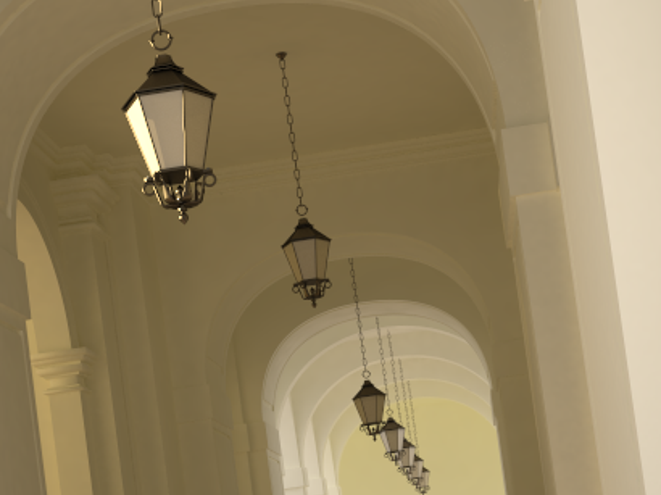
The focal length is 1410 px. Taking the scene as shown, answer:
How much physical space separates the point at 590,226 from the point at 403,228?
510 inches

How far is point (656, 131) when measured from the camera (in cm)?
434

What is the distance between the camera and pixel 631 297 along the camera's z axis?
167 inches

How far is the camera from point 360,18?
1398cm

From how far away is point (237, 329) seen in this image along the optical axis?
2229cm

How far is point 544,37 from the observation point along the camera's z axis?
5683mm

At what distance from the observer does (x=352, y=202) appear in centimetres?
1788

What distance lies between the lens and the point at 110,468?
15.7 metres

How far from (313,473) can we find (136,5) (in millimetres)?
25033

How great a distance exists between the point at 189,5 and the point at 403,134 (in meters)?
6.99

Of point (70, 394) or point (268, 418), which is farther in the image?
point (268, 418)

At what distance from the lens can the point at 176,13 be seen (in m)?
10.8

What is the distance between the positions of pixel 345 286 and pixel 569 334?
1359 cm

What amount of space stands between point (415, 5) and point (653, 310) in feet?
20.4

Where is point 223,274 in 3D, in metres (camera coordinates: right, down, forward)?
(-1.33, 0.36, 17.85)

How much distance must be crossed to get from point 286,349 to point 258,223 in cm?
519

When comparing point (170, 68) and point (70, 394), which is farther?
point (70, 394)

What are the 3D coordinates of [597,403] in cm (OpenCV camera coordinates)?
(100, 58, 527)

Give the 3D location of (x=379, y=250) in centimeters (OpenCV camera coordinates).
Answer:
(65, 6, 1880)

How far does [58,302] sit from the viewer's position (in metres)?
15.6

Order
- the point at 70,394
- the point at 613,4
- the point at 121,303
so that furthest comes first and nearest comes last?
the point at 121,303
the point at 70,394
the point at 613,4

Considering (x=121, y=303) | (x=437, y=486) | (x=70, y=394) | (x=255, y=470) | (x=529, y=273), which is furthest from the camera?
(x=437, y=486)
